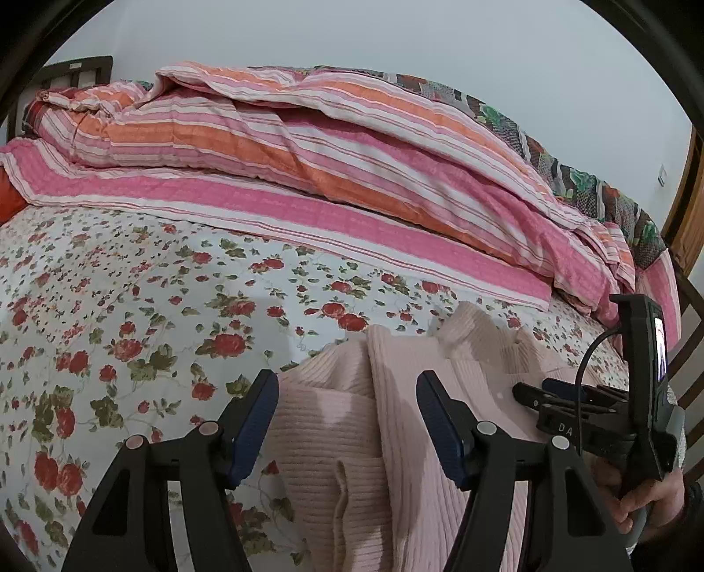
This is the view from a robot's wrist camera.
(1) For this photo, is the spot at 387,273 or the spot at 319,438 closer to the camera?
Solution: the spot at 319,438
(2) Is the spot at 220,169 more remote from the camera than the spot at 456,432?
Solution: yes
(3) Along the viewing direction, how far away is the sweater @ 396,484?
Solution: 0.098 meters
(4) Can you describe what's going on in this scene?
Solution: A pale pink ribbed garment lies on a bed covered with a white sheet printed with red flowers, and striped and patterned bedding is heaped behind it against a pale wall. Open black gripper jaws reach in from the bottom, while a hand on the right holds another black device near the garment. Dark wooden furniture shows at the left and right edges.
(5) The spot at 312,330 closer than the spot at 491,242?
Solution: yes
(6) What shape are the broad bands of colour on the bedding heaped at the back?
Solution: They are long stripes that bend and curve with the folds of the fabric.
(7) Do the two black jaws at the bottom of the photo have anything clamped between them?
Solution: No, they are spread wide apart and aren't clamped on anything.
